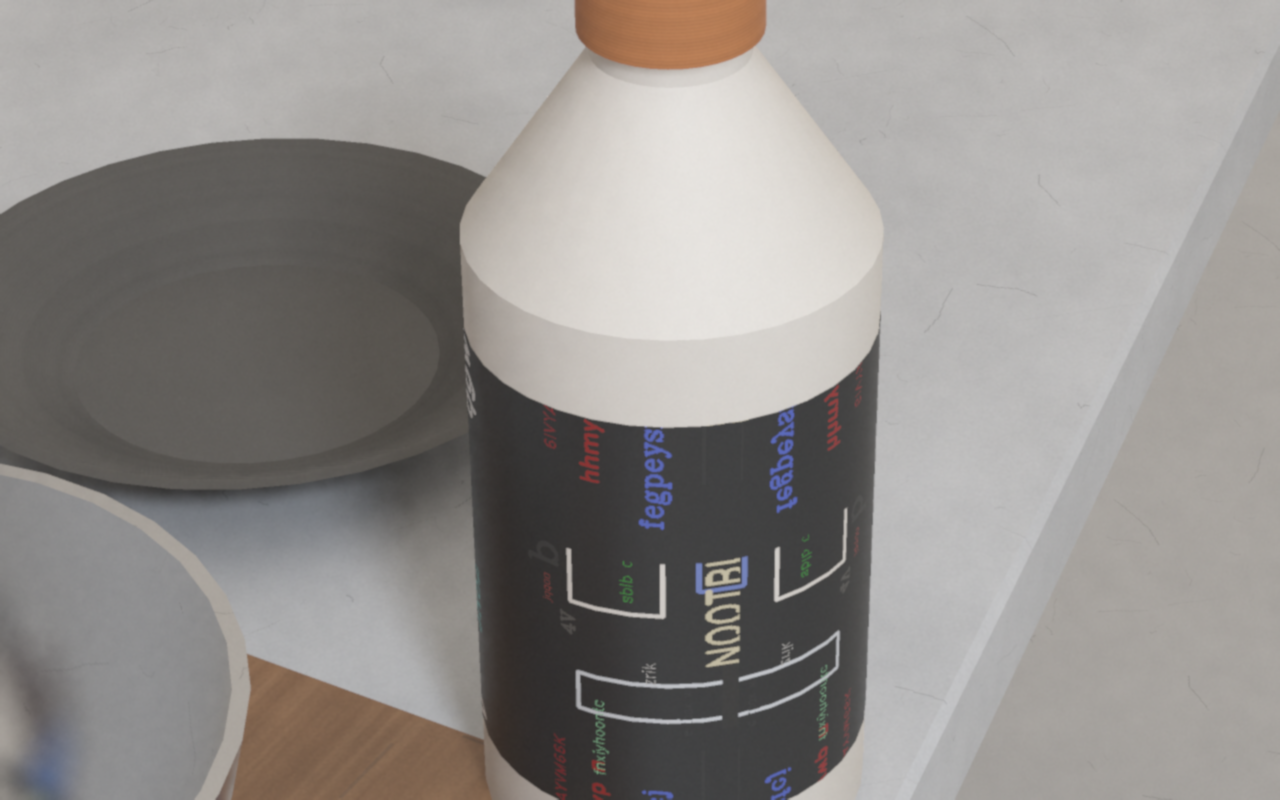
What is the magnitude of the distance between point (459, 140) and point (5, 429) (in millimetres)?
174

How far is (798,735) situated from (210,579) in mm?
103

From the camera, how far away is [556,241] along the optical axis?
489 mm

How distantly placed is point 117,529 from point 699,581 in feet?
0.35

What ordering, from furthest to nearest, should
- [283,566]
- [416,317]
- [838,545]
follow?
[416,317] > [283,566] > [838,545]

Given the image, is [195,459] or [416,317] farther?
[416,317]

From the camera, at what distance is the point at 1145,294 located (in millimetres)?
708

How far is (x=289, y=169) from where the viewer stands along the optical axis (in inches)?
28.59

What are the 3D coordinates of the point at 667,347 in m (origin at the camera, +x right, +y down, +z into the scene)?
(0.004, -0.008, 0.485)

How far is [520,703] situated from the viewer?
1.770ft

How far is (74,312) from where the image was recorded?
69.3 cm

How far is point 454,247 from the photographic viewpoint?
705 mm

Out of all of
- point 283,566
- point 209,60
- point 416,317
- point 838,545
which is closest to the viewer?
point 838,545

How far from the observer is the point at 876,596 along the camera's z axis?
61.6 centimetres

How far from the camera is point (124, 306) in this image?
2.298ft

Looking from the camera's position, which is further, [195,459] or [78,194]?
[78,194]

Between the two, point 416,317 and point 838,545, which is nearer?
point 838,545

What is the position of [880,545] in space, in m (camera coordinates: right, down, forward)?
(0.048, 0.029, 0.630)

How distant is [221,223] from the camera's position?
71.9 centimetres

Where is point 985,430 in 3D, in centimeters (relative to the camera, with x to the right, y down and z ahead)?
(7.3, 0.6, 66.4)

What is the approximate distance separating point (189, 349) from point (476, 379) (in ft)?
0.61

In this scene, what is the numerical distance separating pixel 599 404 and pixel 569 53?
328mm

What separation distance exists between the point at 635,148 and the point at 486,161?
28.0cm
